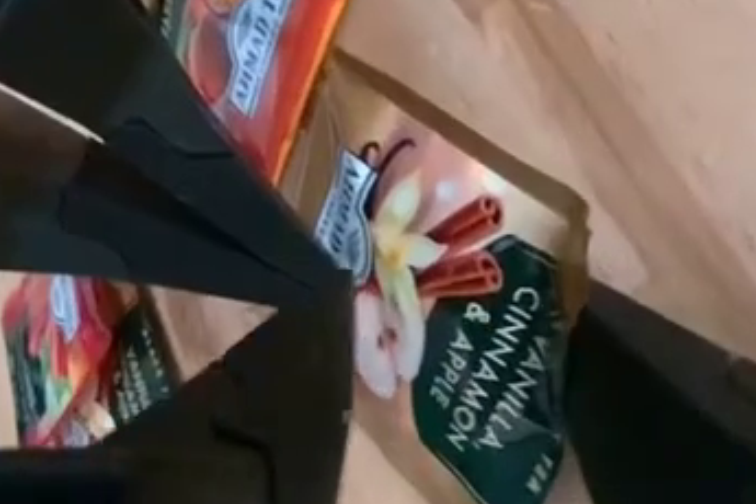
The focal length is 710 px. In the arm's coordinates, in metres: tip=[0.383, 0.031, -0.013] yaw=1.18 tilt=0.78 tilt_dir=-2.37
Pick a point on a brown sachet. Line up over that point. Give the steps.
Brown sachet: pixel (454, 228)
Going straight down, the gripper lands at: (465, 293)
Gap right in the picture ≈ 0.001 m
Gap up in the picture ≈ 0.010 m
Picture right, in the arm's axes = (cos(yaw), sin(yaw)) = (cos(1.18), sin(1.18)) = (0.381, 0.925)
Picture up, in the arm's axes = (-sin(yaw), cos(yaw)) = (-0.925, 0.381)
Move = gap right × picture right + gap up × picture up = 0.001 × (0.381, 0.925) + 0.010 × (-0.925, 0.381) = (-0.009, 0.005) m
Target = tip + move = (0.383, 0.031) + (-0.009, 0.005) = (0.374, 0.036) m
Length of the move = √((-0.009)² + 0.005²) = 0.010 m
Lined up before moving (within 0.02 m)? 0.010 < 0.02, so yes
